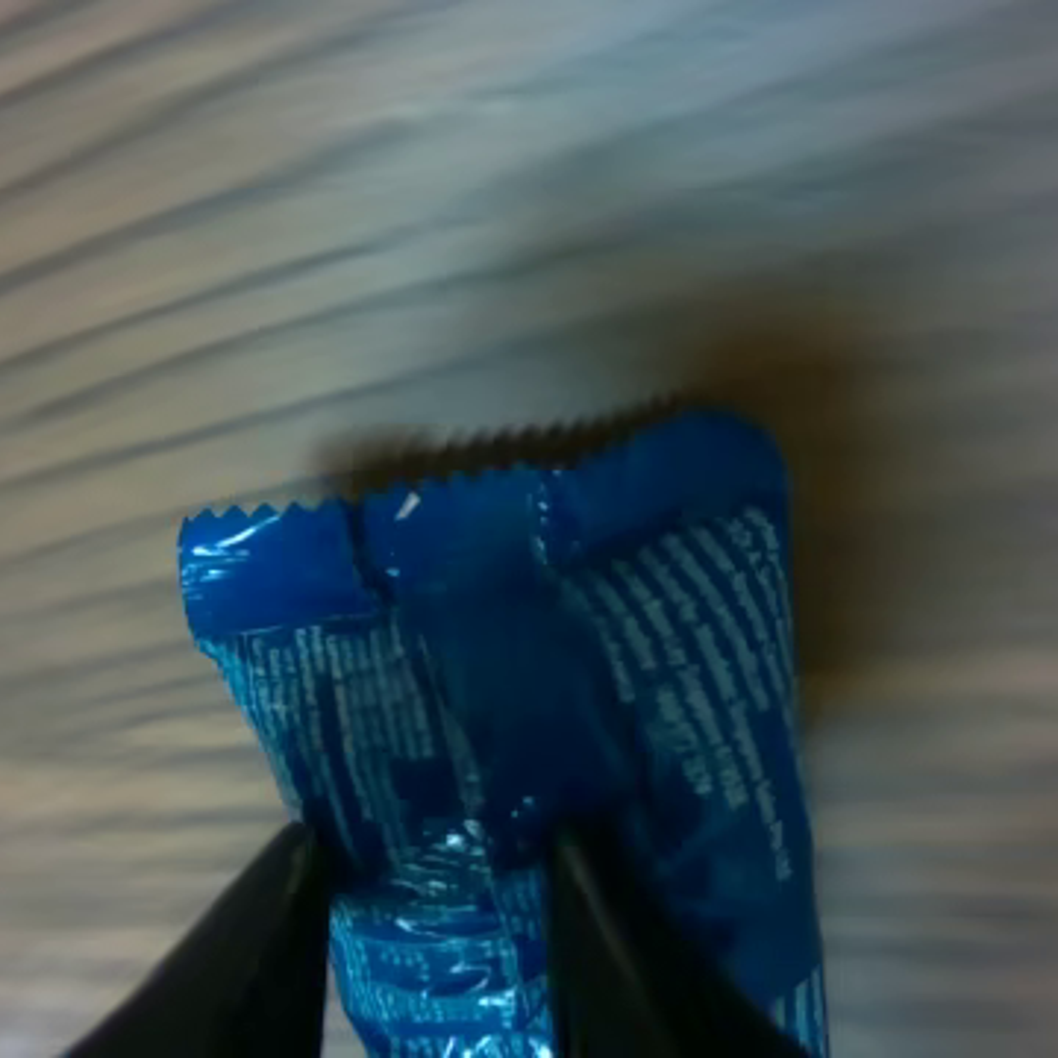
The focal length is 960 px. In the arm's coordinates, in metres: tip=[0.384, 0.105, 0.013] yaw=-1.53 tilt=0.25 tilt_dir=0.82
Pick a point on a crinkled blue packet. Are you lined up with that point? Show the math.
Crinkled blue packet: pixel (495, 642)
Going straight down, the gripper lands at: (435, 874)
Error right in the image: about 0.005 m
Error up in the image: about 0.024 m
Image right, in the arm's axes = (cos(yaw), sin(yaw)) = (cos(-1.53), sin(-1.53)) = (0.041, -0.999)
Image up, in the arm's axes = (-sin(yaw), cos(yaw)) = (0.999, 0.041)
Move = error right * image right + error up * image up = 0.005 * (0.041, -0.999) + 0.024 * (0.999, 0.041) = (0.024, -0.004) m
Goal = tip + move = (0.384, 0.105) + (0.024, -0.004) = (0.408, 0.101) m
Distance to move = sqrt(0.024^2 + (-0.004)^2) = 0.024 m
Lined up (within 0.02 m)? 0.024 >= 0.02, so no
